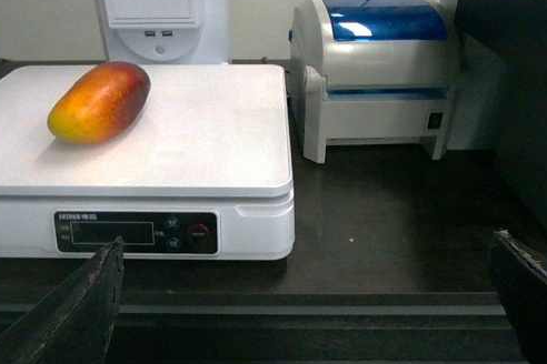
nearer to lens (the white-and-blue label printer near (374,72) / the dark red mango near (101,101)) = dark red mango
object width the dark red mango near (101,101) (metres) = 0.06
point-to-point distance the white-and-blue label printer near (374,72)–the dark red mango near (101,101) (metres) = 0.28
